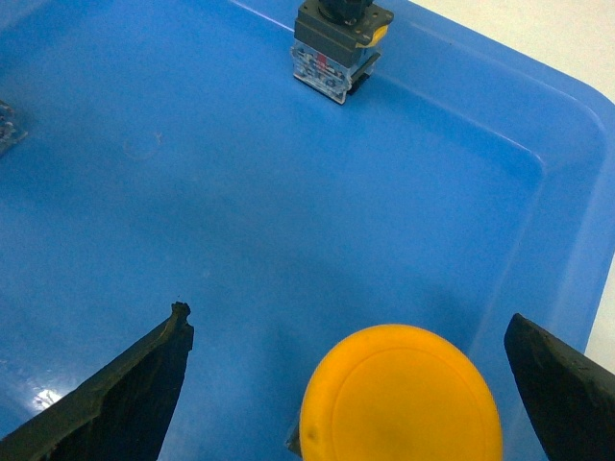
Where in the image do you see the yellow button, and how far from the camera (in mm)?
(400,396), 73 mm

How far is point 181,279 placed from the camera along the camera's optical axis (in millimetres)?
154

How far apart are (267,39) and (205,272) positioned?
13.9 centimetres

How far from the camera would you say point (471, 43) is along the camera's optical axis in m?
0.185

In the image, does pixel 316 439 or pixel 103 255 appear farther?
pixel 103 255

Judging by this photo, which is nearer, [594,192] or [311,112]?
[594,192]

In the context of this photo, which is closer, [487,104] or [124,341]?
[124,341]

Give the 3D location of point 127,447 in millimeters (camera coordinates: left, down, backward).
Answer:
(35, 39, -73)

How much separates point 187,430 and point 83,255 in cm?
8.1

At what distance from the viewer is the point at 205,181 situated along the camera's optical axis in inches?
6.84

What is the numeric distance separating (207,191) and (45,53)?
0.123 meters

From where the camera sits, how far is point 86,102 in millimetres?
188

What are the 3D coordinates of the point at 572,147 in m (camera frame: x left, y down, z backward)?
(-0.121, -0.043, -0.178)

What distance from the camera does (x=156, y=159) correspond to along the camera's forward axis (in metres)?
0.177

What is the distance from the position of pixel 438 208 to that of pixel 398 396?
121mm

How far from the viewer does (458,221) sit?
175 mm

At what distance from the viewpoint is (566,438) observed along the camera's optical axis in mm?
80

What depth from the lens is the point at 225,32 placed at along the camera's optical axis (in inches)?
8.46
